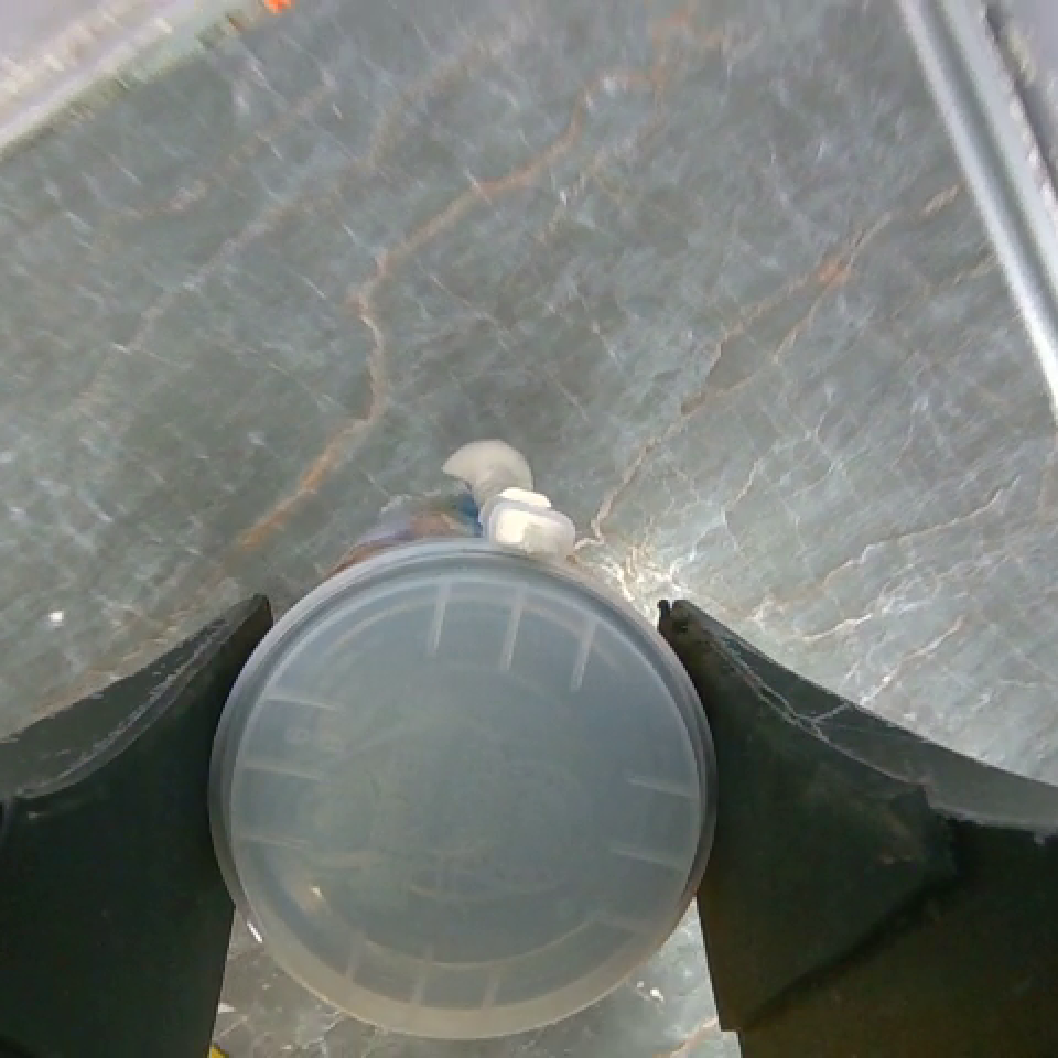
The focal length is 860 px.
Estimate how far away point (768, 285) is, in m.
0.30
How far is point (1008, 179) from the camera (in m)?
0.34
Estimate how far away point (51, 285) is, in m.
0.32
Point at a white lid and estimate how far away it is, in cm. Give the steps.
Position in the image: (463, 776)
Edges: (248, 664), (673, 923)
Apparent size = √((673 - 248)² + (923 - 664)²) = 498 px
Real size ≈ 6.2 cm
Depth = focal length × real size / apparent size = 860 × 6.2 / 498 = 10.7 cm
